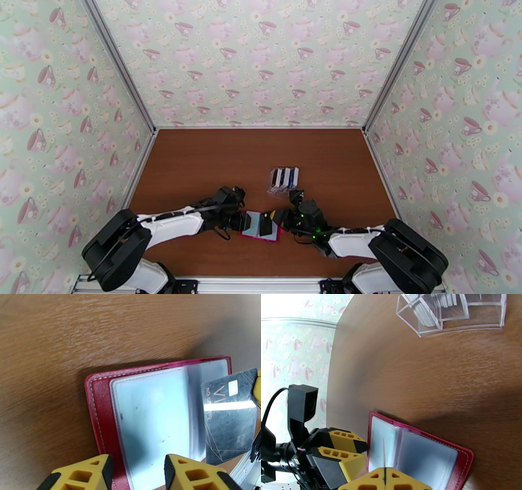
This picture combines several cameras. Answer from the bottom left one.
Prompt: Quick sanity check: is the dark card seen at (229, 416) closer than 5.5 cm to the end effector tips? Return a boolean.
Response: False

